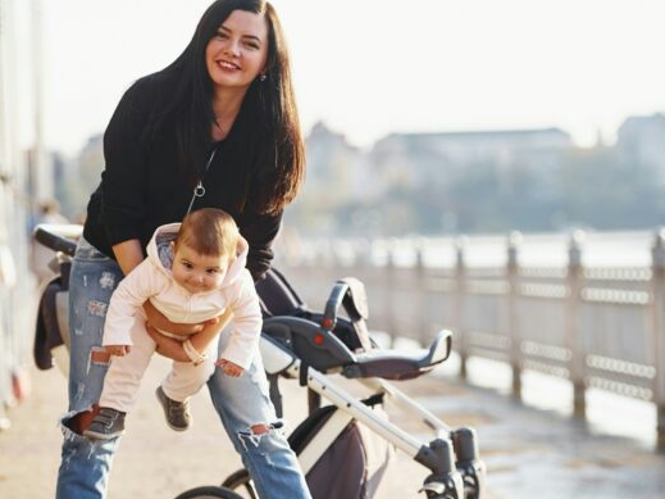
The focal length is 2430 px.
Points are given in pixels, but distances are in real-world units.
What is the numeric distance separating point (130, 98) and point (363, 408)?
4.49 ft

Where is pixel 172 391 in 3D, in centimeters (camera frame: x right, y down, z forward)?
(-47, 42, 711)

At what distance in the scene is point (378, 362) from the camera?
783 centimetres

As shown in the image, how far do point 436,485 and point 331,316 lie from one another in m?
0.68

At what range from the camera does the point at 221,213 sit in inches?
257

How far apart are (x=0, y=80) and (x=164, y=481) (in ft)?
28.2

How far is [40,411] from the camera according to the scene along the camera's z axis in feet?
55.4

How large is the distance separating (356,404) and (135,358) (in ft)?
3.61

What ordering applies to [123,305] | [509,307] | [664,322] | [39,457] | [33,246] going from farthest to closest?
[33,246], [509,307], [664,322], [39,457], [123,305]

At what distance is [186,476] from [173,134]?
5.27 metres

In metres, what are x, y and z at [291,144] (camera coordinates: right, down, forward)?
(-0.12, -0.31, 7.12)

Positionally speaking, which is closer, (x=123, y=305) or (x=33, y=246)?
(x=123, y=305)

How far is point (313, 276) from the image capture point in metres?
41.4

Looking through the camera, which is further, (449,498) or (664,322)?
(664,322)

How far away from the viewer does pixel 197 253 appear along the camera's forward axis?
637cm

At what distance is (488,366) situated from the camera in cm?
2524

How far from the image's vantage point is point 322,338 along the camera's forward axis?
779 cm

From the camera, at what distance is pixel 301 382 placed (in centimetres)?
770

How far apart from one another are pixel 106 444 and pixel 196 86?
3.43 feet

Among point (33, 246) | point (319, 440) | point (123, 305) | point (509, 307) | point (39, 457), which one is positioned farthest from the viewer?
point (33, 246)

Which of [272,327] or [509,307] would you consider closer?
[272,327]

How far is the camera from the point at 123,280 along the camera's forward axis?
21.8 ft

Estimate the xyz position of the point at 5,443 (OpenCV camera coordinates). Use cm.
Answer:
(-188, 111, 1395)
